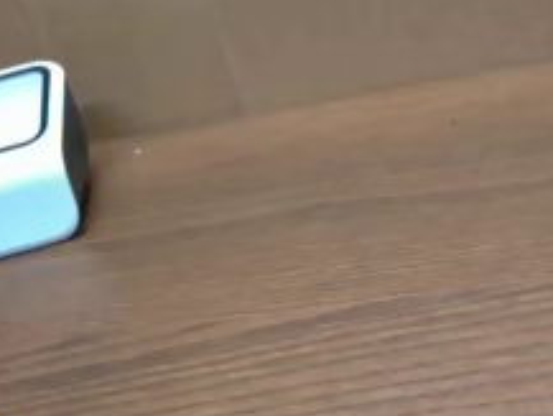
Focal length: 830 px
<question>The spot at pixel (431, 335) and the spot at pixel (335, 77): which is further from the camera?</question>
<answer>spot at pixel (335, 77)</answer>
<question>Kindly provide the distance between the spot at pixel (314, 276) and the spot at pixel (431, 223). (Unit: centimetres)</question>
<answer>7.2</answer>
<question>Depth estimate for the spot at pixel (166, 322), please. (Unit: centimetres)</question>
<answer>44.6</answer>
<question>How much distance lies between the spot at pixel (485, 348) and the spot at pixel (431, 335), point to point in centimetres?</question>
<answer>2.6</answer>
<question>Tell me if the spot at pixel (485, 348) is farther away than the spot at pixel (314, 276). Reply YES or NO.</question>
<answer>NO.</answer>
